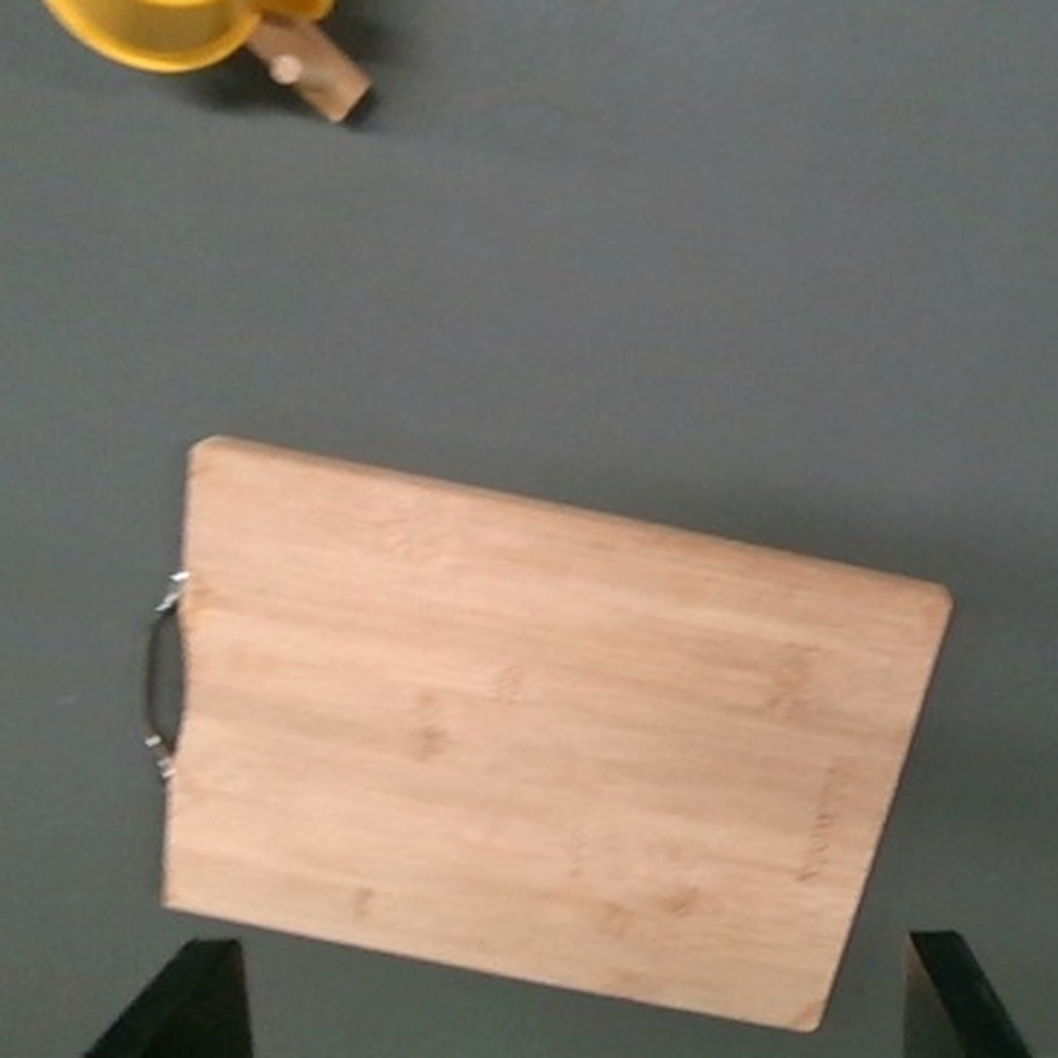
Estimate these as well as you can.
Grasp planning: width of the wooden cutting board? From the image, the width of the wooden cutting board is estimated at 32.6 cm.
Work out how far the wooden cutting board is from the camera's viewpoint. Seen from the camera, the wooden cutting board lies at a depth of 51.5 cm.
